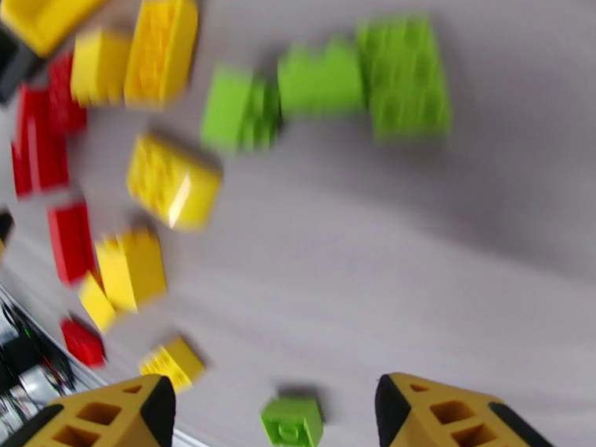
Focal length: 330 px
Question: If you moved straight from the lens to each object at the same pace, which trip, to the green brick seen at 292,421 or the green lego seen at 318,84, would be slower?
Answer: the green brick

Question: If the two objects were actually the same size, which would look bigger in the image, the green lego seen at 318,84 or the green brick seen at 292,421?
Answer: the green lego

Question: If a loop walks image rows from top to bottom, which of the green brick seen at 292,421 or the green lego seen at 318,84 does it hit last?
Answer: the green brick

